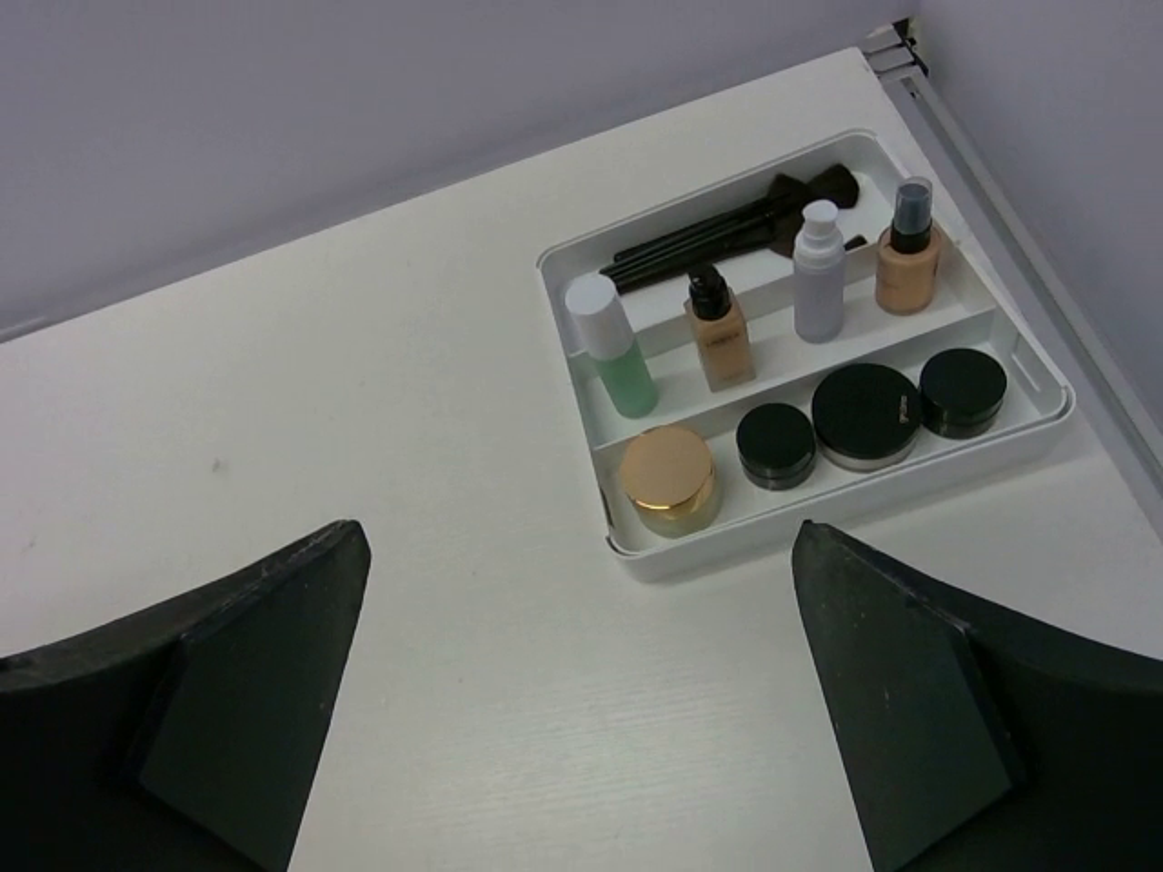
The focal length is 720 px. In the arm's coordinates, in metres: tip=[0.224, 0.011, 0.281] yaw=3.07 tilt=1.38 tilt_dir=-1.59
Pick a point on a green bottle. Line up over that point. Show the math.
Green bottle: at (607, 336)
Going straight down, the gripper lands at: (733, 722)
Gap right in the picture ~ -0.039 m
Gap up in the picture ~ 0.200 m
Picture right, in the arm's axes = (cos(yaw), sin(yaw)) = (cos(3.07), sin(3.07)) = (-0.997, 0.072)
Picture up, in the arm's axes = (-sin(yaw), cos(yaw)) = (-0.072, -0.997)
Move = gap right * picture right + gap up * picture up = -0.039 * (-0.997, 0.072) + 0.200 * (-0.072, -0.997) = (0.024, -0.202) m
Target = tip + move = (0.224, 0.011) + (0.024, -0.202) = (0.248, -0.191) m
Distance to move = sqrt(0.024**2 + (-0.202)**2) = 0.203 m
Lined up already (within 0.02 m)? 0.203 >= 0.02, so no
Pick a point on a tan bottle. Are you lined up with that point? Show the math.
Tan bottle: at (716, 318)
Going straight down, the gripper lands at: (733, 722)
Gap right in the picture ~ 0.022 m, ignoring height (the point only appears left of the landing spot because of the viewpoint)
Gap up in the picture ~ 0.217 m
Picture right, in the arm's axes = (cos(yaw), sin(yaw)) = (cos(3.07), sin(3.07)) = (-0.997, 0.072)
Picture up, in the arm's axes = (-sin(yaw), cos(yaw)) = (-0.072, -0.997)
Move = gap right * picture right + gap up * picture up = 0.022 * (-0.997, 0.072) + 0.217 * (-0.072, -0.997) = (-0.038, -0.215) m
Target = tip + move = (0.224, 0.011) + (-0.038, -0.215) = (0.186, -0.204) m
Distance to move = sqrt((-0.038)**2 + (-0.215)**2) = 0.218 m
Lined up (within 0.02 m)? 0.218 >= 0.02, so no
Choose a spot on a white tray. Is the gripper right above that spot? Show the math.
White tray: at (967, 317)
Going straight down, the gripper lands at: (733, 722)
Gap right in the picture ~ 0.167 m
Gap up in the picture ~ 0.217 m
Picture right, in the arm's axes = (cos(yaw), sin(yaw)) = (cos(3.07), sin(3.07)) = (-0.997, 0.072)
Picture up, in the arm's axes = (-sin(yaw), cos(yaw)) = (-0.072, -0.997)
Move = gap right * picture right + gap up * picture up = 0.167 * (-0.997, 0.072) + 0.217 * (-0.072, -0.997) = (-0.182, -0.204) m
Target = tip + move = (0.224, 0.011) + (-0.182, -0.204) = (0.042, -0.193) m
Distance to move = sqrt((-0.182)**2 + (-0.204)**2) = 0.273 m
Lined up (within 0.02 m)? 0.273 >= 0.02, so no
